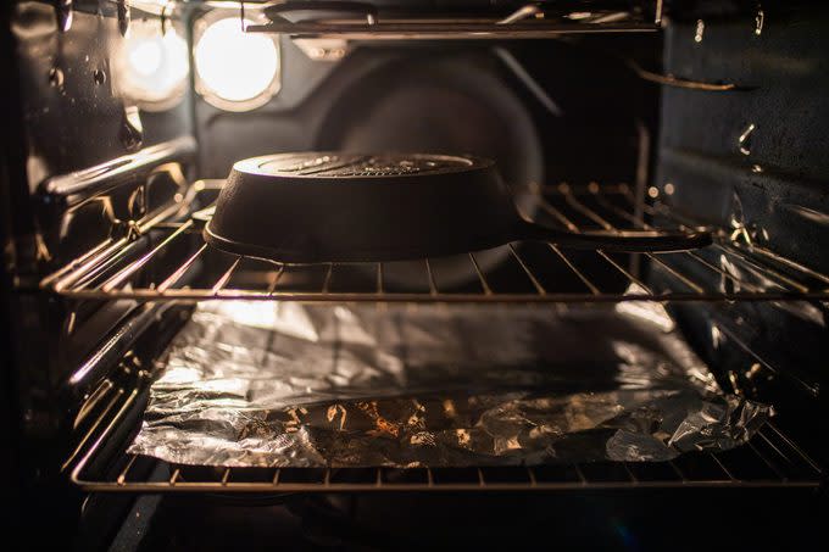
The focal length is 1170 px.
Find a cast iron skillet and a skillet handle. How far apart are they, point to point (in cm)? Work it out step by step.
Cast iron skillet: at (387, 211), depth ≈ 89.6 cm
Skillet handle: at (618, 239), depth ≈ 89.9 cm
Gap in the image plane ≈ 17.8 cm
Depth gap = 89.9 − 89.6 = 0.3 cm
Distance = √(gap in the image plane² + depth gap²) = √(17.8² + 0.3²) = 17.8 cm
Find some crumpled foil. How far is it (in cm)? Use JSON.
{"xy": [437, 389], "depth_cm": 104.5}
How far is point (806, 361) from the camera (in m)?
0.877
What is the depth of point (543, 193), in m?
1.238
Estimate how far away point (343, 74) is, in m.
1.194
